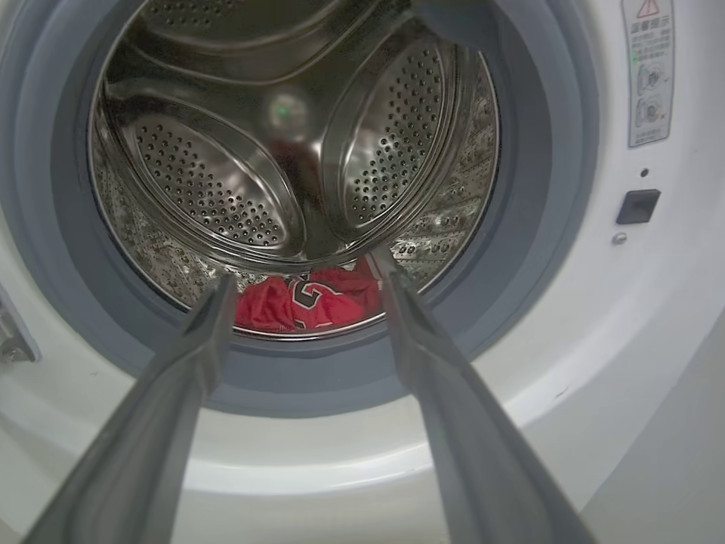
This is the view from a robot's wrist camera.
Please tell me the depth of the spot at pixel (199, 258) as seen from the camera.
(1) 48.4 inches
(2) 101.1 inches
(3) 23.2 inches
(3) 23.2 inches
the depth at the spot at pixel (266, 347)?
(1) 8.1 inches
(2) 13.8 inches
(2) 13.8 inches
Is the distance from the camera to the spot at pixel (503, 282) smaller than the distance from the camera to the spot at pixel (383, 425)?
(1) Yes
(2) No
(1) Yes
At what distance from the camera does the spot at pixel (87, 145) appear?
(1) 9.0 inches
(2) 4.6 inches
(1) 9.0 inches
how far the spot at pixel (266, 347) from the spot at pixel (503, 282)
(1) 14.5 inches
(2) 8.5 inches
(2) 8.5 inches
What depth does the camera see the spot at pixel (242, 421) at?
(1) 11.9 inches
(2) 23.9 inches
(1) 11.9 inches
